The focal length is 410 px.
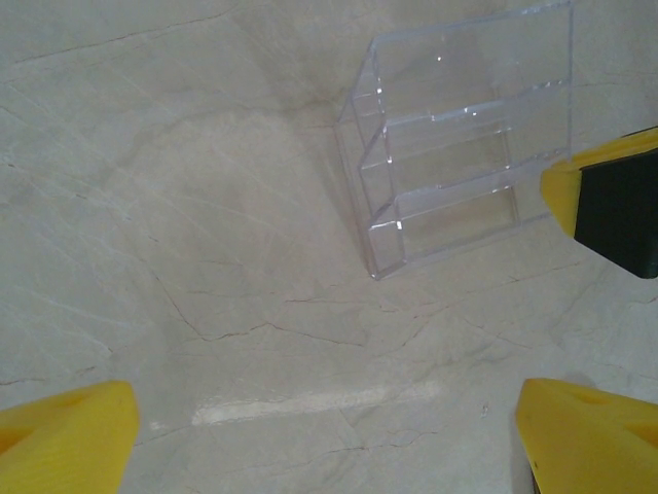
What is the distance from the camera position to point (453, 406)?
0.267 metres

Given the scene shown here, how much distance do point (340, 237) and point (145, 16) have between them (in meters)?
0.150

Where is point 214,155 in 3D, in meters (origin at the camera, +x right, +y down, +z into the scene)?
(-0.057, -0.048, 0.211)

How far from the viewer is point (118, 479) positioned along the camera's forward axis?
0.284 ft

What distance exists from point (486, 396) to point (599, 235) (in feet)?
0.458

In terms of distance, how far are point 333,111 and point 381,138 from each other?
3.2 cm

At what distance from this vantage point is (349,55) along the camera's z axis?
8.79 inches

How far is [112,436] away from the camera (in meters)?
0.084

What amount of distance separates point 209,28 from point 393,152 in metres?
0.118

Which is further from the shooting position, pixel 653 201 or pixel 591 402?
pixel 653 201

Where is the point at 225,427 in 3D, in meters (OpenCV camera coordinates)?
(-0.056, 0.102, 0.229)

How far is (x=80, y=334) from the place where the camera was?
20.5cm

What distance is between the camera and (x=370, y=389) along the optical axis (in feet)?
0.821

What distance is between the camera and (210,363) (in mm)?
223

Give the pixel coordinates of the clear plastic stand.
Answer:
(463, 144)

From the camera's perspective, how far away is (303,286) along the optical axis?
0.232m

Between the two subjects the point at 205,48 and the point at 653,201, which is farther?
the point at 205,48

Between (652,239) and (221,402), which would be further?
(221,402)
